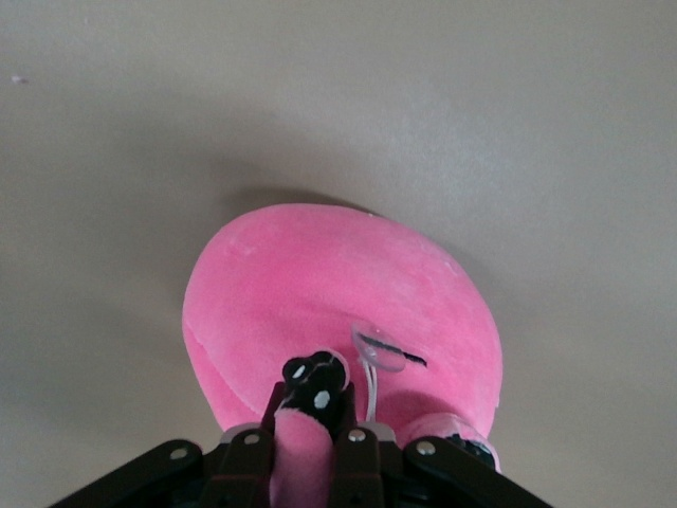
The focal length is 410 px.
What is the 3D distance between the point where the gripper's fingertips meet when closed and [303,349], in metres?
0.035

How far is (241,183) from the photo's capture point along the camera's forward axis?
0.278m

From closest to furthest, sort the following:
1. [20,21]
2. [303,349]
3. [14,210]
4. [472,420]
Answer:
1. [303,349]
2. [472,420]
3. [20,21]
4. [14,210]

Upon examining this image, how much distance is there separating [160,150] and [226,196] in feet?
0.173

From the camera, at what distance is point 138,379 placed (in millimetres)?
316

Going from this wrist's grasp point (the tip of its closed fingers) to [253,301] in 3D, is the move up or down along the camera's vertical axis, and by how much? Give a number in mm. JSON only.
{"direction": "up", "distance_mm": 37}

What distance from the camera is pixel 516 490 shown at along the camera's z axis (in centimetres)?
9.3

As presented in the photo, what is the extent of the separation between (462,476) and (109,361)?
301 millimetres

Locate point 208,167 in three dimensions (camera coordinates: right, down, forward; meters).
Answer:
(-0.089, -0.059, 0.276)

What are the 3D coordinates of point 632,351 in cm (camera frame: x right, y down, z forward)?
(21.9, 7.2, 30.5)

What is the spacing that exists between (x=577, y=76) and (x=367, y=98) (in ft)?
0.438

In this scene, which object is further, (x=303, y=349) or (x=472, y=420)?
(x=472, y=420)

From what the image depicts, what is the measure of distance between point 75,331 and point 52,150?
0.133 m

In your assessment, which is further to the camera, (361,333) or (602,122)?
(602,122)

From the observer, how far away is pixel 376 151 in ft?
0.890

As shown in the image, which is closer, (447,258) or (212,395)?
(212,395)

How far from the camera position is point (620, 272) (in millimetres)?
290

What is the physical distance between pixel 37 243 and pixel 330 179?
0.215 metres

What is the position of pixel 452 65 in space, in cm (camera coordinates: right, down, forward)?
(7.0, -12.0, 25.7)

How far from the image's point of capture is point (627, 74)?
0.257m

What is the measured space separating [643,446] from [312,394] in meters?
0.334

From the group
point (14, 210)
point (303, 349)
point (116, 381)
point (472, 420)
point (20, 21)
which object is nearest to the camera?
point (303, 349)

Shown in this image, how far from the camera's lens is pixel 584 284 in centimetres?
29.2

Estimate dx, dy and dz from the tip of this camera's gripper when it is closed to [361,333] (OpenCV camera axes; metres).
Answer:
(0.021, -0.020, 0.043)

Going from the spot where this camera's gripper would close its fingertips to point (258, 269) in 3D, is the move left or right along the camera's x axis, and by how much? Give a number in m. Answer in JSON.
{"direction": "left", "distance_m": 0.033}

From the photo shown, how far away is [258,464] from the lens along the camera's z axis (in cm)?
10.4

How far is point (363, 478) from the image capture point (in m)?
0.092
